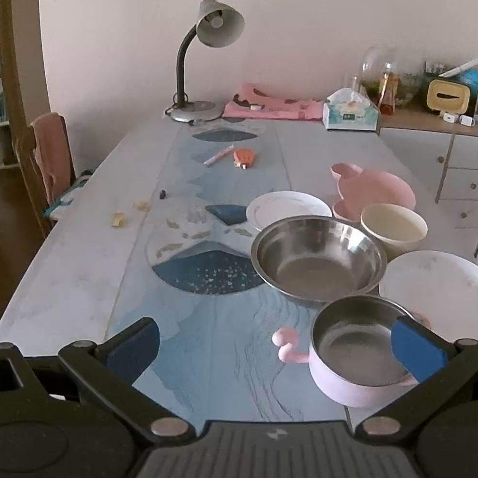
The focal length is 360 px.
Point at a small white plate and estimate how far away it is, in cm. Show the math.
Location: (278, 205)
Endpoints: (246, 215), (321, 200)
Size in the image = √((321 - 246)² + (215 - 200)²) = 76 px
Real size ≈ 15.4 cm
Distance from the camera = focal length × real size / size in the image = 360 × 15.4 / 76 = 72.9 cm
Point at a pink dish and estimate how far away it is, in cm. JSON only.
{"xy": [375, 185], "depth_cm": 77.5}
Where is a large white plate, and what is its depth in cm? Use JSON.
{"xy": [439, 286], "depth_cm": 53.5}
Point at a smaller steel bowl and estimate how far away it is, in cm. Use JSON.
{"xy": [310, 257], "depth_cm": 58.5}
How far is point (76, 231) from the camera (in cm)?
62.6
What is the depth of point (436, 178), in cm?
125.8
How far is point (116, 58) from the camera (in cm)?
122.0
